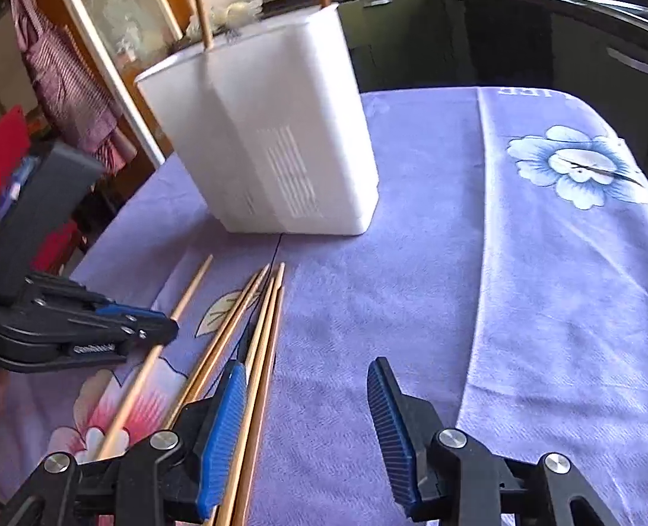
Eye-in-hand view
Checking: how far is the surface at 174,72 from my camera right now? A rough figure will do. Write numbers in words. Twenty centimetres
What's the depth to the surface at 259,44? A rough figure will do. Write numbers in words. Seventeen centimetres
How far from the camera would you say the surface at 580,290 is? A rough figure will do. Write numbers in words. Eighteen centimetres
What is the distance between the camera and the surface at 38,332? A rough figure will do. Write numbers in words. Twelve centimetres
What's the depth to the surface at 81,338? A rough figure will do. Write numbers in words. Fourteen centimetres
